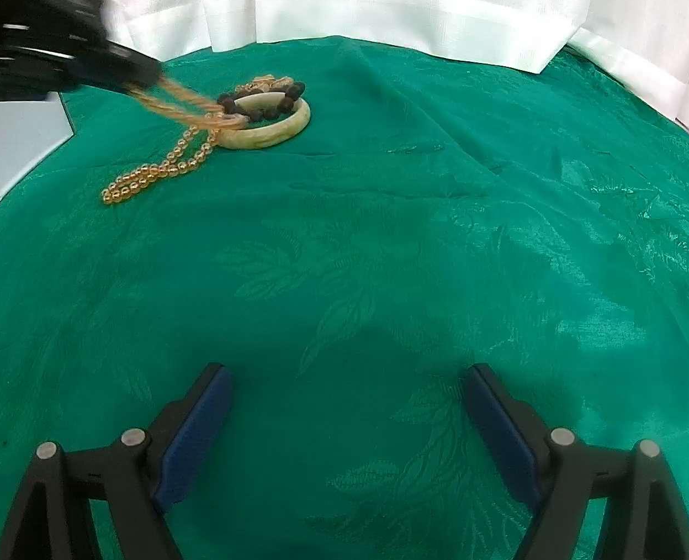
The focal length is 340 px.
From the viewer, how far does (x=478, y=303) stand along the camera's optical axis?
130 mm

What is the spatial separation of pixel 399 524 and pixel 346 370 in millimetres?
56

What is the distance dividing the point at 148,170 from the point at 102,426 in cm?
16.6

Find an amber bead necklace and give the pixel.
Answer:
[153,178]

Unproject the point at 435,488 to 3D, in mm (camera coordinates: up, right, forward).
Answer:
(-66, 29, 89)

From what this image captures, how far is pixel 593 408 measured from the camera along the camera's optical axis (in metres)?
0.10

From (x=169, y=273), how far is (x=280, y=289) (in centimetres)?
5.6

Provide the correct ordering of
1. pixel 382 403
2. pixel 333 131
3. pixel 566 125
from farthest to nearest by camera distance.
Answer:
pixel 566 125, pixel 333 131, pixel 382 403

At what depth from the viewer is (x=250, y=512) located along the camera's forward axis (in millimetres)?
84

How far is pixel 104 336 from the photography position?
0.398 ft

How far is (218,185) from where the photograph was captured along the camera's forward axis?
18.3 cm

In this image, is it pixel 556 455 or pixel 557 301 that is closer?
pixel 556 455

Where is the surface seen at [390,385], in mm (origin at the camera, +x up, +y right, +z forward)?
(-36, 16, 112)

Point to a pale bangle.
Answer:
(270, 133)

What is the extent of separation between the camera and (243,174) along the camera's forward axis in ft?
0.62

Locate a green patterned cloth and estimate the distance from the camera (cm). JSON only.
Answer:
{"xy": [407, 232], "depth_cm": 15.4}

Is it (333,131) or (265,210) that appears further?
(333,131)

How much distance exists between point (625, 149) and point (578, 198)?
0.15 metres

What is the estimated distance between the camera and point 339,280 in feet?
0.45

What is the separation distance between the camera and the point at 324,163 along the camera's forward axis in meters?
0.19
